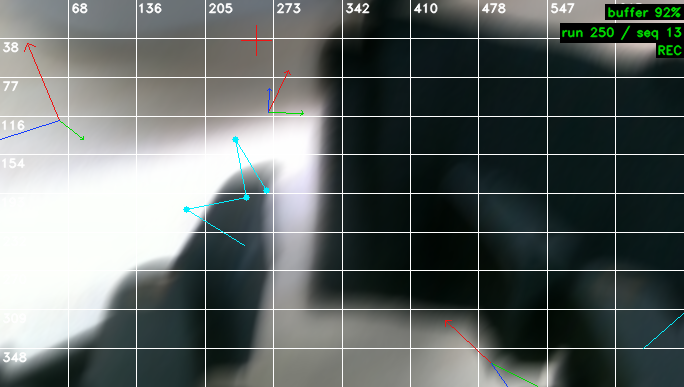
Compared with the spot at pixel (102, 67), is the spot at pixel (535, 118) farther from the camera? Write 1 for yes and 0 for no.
1
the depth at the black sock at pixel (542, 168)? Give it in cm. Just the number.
11.7
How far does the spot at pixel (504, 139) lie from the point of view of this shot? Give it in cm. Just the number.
12.0
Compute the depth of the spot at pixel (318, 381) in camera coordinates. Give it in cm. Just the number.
10.8
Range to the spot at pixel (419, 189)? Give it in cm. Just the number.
9.7
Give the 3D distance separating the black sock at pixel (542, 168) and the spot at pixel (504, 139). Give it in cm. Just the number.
1.2
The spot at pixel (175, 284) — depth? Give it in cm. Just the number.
6.5
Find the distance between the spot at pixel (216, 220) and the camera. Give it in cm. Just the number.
7.8
